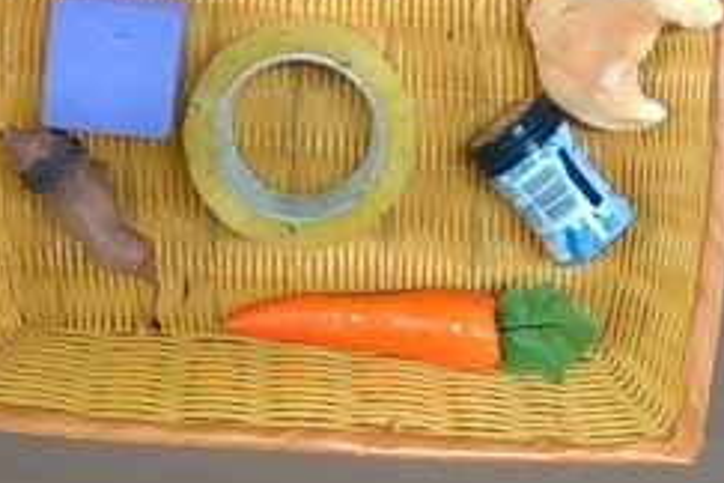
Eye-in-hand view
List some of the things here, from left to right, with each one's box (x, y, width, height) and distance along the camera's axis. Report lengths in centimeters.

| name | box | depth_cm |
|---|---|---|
| yellow tape roll | [182, 21, 235, 226] | 55.7 |
| orange carrot | [229, 289, 272, 81] | 57.9 |
| blue can | [471, 95, 164, 170] | 55.9 |

